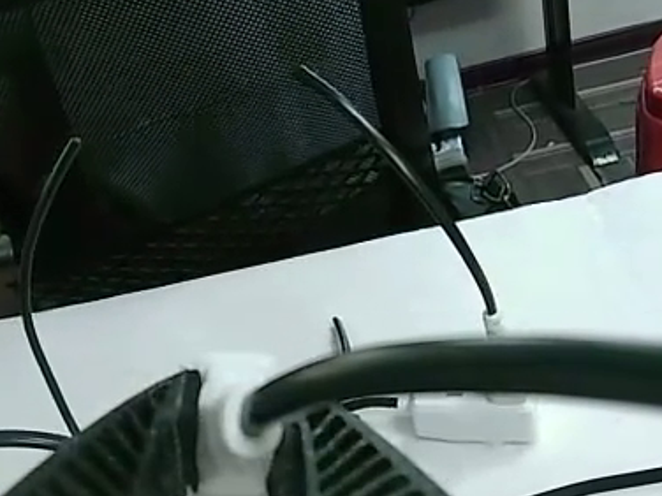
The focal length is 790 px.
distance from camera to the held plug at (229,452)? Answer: ~120 mm
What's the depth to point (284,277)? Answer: ~455 mm
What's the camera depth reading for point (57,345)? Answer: ~456 mm
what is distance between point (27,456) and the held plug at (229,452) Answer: ~307 mm
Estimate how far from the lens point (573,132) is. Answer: ~1687 mm
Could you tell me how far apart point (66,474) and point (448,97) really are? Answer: ~761 mm
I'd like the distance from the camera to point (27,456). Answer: ~385 mm
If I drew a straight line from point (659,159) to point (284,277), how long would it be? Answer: ~833 mm
